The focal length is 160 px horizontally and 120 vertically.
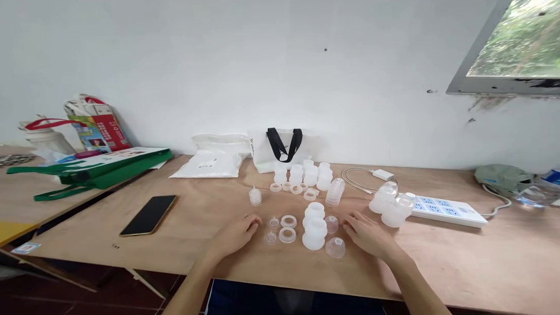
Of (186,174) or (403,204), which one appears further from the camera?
(186,174)

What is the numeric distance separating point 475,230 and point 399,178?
0.276m

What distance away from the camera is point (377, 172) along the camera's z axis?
0.719 metres

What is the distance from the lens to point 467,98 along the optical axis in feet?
2.010

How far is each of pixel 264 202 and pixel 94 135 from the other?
2.827ft

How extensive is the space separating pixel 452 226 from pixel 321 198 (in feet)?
1.203

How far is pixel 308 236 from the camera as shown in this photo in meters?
0.368

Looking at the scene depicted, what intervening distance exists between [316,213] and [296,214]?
0.134 m

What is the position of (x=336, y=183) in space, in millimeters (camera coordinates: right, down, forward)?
(176, 107, 505)

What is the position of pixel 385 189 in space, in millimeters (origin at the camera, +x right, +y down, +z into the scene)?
(301, 122, 465)

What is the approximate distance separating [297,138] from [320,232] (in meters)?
0.395

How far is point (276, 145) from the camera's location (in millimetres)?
578

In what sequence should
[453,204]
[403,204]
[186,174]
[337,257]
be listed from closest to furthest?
1. [337,257]
2. [403,204]
3. [453,204]
4. [186,174]

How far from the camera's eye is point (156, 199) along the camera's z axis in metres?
0.556

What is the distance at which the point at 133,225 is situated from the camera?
0.450 meters

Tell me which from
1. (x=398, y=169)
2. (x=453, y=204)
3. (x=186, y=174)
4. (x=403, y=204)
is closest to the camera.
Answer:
(x=403, y=204)

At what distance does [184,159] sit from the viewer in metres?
0.803

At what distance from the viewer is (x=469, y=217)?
0.470 meters

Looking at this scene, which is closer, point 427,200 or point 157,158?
point 427,200

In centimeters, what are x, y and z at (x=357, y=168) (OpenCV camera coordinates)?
(38.0, 6.8, 79.8)

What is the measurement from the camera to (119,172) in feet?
2.139

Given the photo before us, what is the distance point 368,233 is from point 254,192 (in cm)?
32.1
